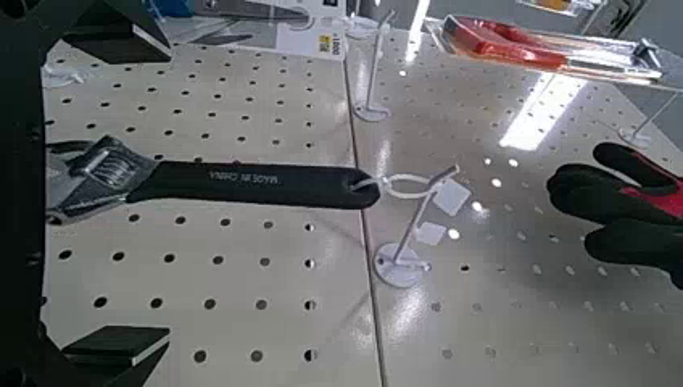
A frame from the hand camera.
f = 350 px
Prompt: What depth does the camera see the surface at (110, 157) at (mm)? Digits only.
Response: 138

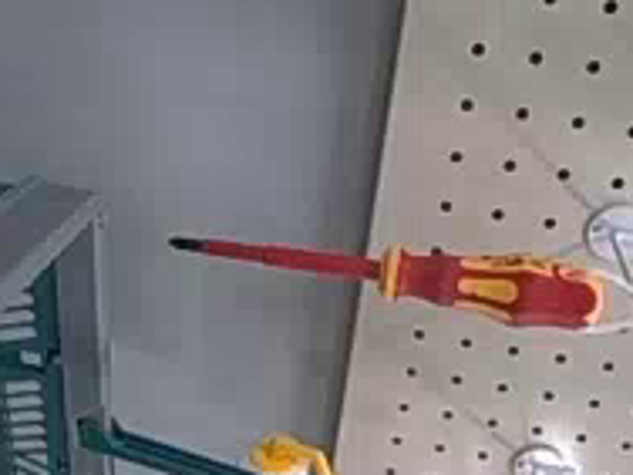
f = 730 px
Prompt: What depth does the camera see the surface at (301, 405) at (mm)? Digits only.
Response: 525

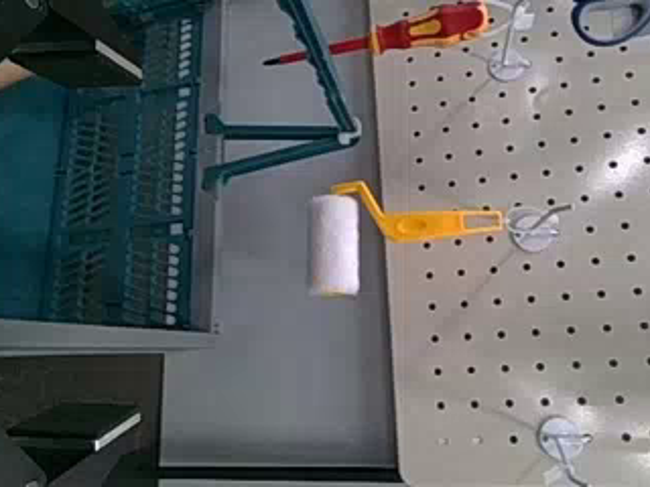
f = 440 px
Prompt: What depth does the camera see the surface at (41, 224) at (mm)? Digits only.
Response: 368

